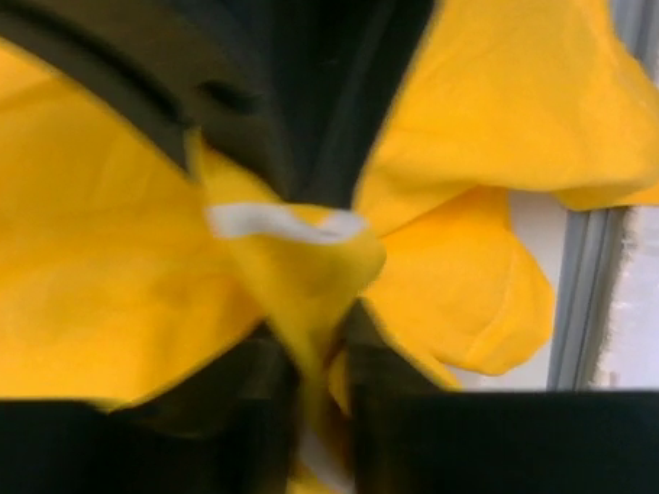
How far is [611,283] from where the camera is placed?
0.339m

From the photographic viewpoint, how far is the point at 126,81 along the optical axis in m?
0.089

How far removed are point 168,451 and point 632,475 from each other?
3.3cm

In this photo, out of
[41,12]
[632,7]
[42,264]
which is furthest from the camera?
[632,7]

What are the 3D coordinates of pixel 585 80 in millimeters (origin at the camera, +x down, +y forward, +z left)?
(-75, 251, -116)

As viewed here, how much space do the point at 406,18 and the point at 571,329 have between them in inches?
10.93

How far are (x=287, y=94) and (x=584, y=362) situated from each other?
0.308 m

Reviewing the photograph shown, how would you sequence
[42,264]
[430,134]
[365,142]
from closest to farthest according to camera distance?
1. [365,142]
2. [42,264]
3. [430,134]

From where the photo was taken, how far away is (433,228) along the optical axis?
0.279 meters

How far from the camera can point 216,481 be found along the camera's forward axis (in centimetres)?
5.6

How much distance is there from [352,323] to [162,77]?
62mm

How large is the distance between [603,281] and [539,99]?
146 mm

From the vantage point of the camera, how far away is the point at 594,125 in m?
0.256

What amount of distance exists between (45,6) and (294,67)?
0.149 feet

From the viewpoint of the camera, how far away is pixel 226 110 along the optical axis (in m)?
0.088

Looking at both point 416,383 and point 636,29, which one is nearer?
point 416,383

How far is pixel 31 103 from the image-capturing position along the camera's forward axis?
7.60 inches

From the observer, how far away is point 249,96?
82 millimetres

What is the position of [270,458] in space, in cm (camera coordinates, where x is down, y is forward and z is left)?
(3.3, 8.8, 0.9)

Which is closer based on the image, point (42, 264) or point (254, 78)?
point (254, 78)

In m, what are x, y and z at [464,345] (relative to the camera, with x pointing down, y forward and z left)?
(0.048, 0.273, -0.065)

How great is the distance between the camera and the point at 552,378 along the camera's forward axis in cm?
34.3

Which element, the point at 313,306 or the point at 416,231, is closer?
the point at 313,306
